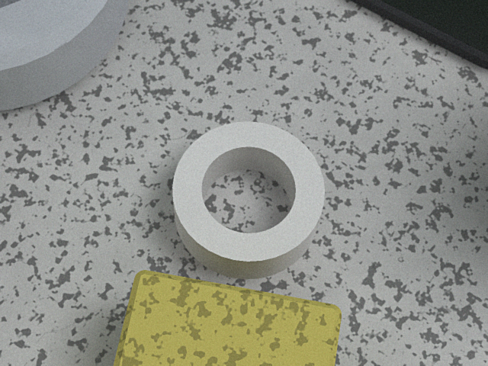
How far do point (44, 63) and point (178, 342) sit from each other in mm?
114

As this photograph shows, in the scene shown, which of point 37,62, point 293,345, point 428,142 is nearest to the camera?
point 293,345

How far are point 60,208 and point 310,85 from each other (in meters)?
0.105

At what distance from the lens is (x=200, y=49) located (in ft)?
1.181

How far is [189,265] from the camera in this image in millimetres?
324

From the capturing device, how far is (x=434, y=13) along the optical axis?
36.0 centimetres

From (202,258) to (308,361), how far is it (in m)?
0.063

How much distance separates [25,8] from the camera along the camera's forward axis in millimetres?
324

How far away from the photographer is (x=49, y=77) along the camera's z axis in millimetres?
334

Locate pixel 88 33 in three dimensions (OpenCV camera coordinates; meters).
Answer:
(-0.055, -0.053, 0.330)

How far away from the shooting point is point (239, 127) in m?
0.325

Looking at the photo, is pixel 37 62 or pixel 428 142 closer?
pixel 37 62

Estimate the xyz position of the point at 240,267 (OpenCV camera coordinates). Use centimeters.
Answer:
(-0.1, 2.8, 31.2)

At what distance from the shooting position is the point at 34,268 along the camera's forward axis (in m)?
0.322

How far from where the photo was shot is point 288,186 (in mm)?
330

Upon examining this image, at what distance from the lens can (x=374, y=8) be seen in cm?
36.5

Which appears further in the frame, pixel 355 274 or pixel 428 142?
pixel 428 142

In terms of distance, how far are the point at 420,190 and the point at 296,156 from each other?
5.0 centimetres

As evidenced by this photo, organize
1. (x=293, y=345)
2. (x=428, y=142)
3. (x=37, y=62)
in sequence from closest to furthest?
(x=293, y=345) < (x=37, y=62) < (x=428, y=142)

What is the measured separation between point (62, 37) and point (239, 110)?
2.79 inches

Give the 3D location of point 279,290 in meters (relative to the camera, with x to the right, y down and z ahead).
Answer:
(0.012, 0.037, 0.322)

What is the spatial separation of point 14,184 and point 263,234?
94mm

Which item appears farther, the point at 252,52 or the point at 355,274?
the point at 252,52
